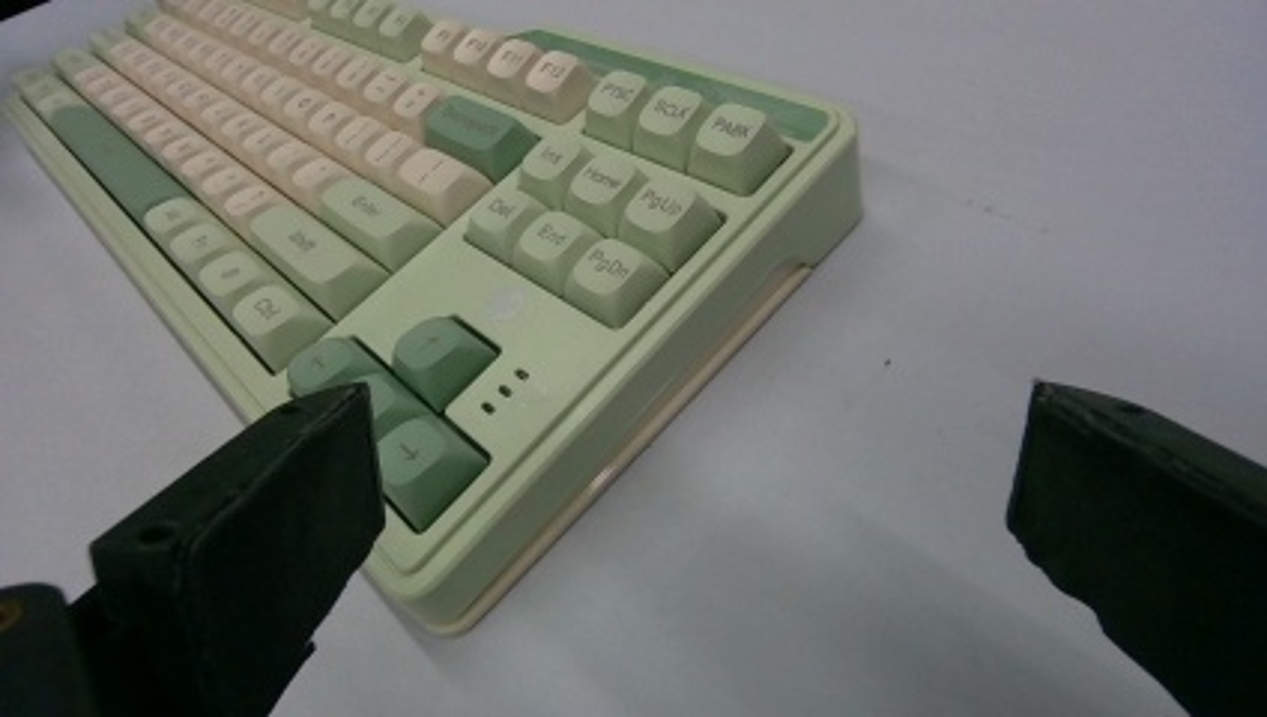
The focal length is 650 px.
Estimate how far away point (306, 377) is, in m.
0.14
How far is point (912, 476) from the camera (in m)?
0.14
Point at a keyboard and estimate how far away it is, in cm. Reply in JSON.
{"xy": [372, 192], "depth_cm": 18.0}
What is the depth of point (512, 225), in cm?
15.9
